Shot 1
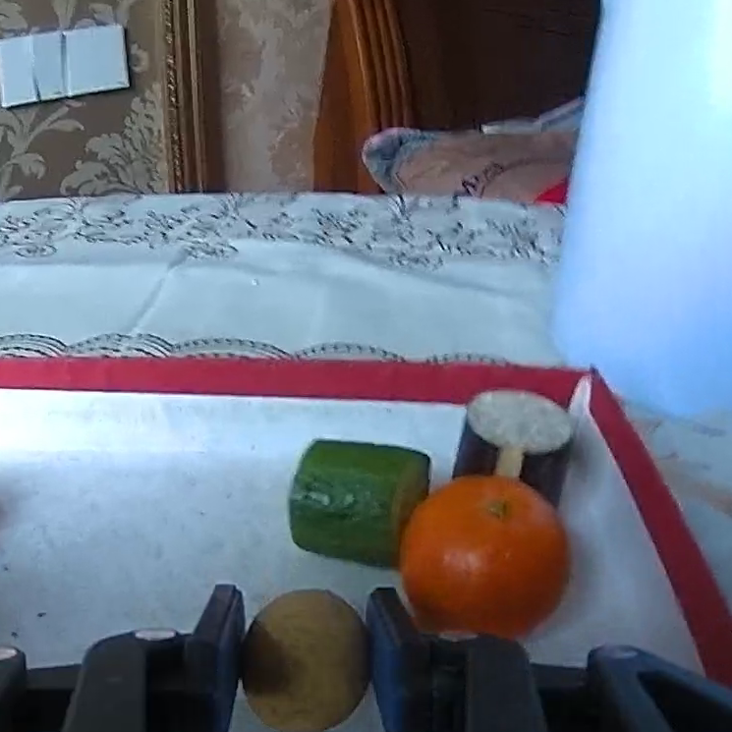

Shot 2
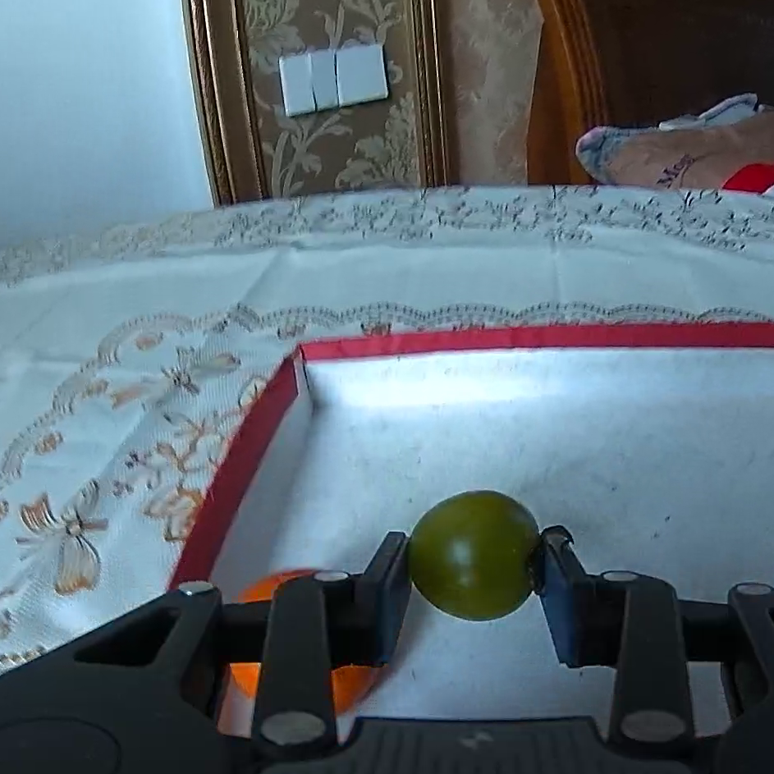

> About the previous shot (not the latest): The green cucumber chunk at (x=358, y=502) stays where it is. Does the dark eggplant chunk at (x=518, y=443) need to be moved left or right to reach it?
left
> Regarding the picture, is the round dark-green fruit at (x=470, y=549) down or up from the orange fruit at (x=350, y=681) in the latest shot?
up
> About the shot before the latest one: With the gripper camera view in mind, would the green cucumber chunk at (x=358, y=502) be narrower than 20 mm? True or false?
false
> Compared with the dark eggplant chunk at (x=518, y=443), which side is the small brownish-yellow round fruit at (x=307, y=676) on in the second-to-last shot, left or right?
left
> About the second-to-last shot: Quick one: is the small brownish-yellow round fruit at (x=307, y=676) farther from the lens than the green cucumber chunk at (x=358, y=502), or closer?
closer
